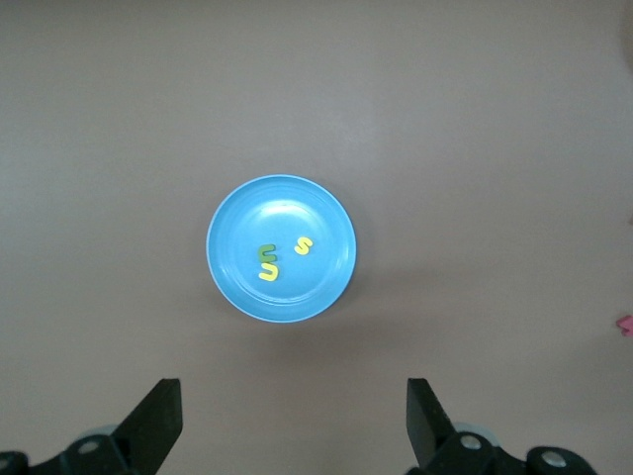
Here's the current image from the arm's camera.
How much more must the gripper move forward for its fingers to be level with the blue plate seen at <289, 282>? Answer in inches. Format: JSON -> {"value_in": 14.3}
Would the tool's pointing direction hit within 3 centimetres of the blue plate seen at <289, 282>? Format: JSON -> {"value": false}
